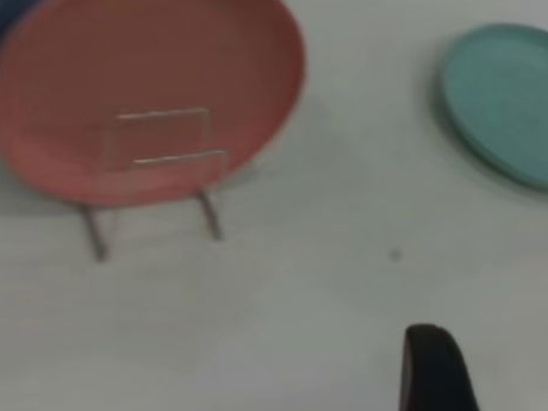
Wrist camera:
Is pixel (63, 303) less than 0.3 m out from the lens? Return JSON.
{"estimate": false}
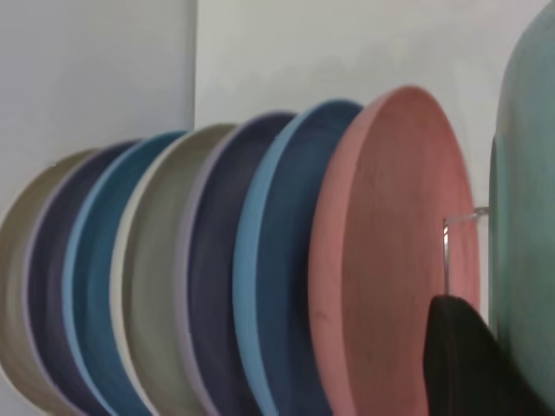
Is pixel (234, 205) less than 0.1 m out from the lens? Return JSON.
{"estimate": false}
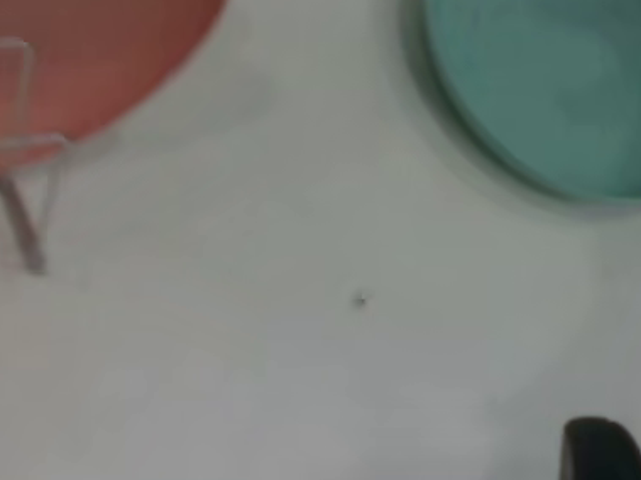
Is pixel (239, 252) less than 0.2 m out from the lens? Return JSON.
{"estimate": false}
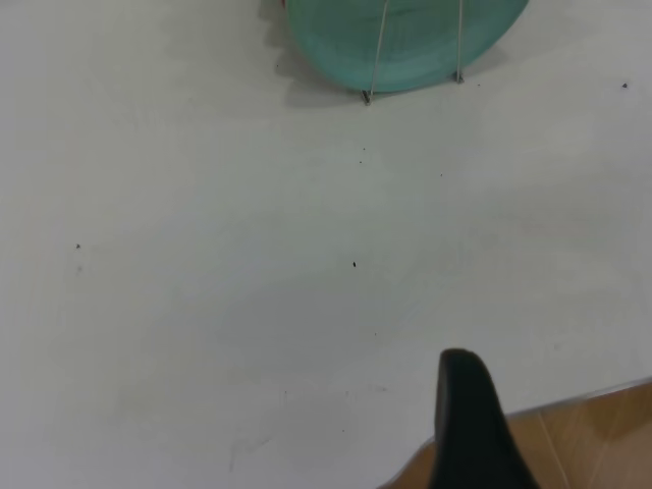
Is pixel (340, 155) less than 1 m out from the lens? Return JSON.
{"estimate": true}
